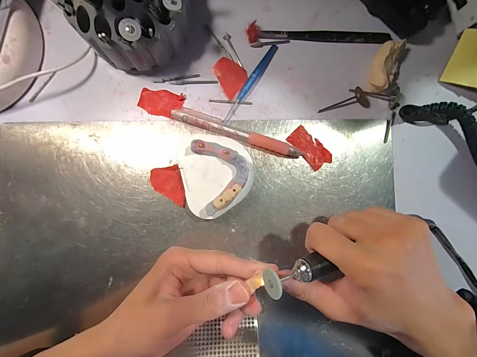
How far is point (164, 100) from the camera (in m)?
0.232
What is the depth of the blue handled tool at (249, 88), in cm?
23.8
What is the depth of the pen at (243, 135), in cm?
23.3
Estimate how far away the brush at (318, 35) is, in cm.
24.0
